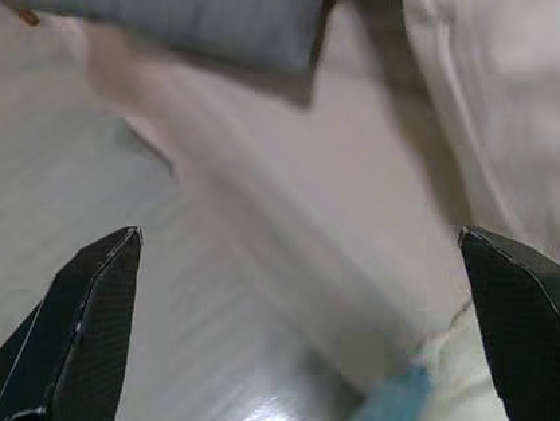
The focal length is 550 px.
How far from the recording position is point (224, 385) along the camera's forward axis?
0.72 m

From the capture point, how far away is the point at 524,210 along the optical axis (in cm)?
19.3

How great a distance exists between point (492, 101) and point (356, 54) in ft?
0.59

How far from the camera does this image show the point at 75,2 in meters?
0.33

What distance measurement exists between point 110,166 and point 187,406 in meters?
0.40

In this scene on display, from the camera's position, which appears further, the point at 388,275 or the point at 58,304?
the point at 388,275

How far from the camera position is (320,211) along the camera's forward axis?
0.33m

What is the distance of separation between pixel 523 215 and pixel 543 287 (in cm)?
11.6

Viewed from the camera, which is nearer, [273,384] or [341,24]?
[341,24]

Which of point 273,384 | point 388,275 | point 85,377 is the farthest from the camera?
point 273,384

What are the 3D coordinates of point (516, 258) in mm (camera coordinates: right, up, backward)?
(40, -8, -96)

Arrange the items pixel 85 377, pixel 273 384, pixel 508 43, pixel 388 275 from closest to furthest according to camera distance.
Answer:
pixel 85 377
pixel 508 43
pixel 388 275
pixel 273 384

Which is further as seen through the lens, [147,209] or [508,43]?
[147,209]

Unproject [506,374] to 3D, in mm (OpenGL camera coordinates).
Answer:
(40, -29, -99)

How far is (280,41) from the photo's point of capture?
0.36 m

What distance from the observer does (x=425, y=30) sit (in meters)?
0.23

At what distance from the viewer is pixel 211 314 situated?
0.77 meters

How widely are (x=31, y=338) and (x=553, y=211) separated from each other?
0.16 meters

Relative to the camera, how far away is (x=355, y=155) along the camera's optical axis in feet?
1.12

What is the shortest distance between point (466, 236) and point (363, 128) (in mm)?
239

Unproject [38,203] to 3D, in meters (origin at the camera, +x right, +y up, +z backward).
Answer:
(-0.386, 0.011, -0.852)

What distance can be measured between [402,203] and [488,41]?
144mm

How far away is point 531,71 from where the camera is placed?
181mm
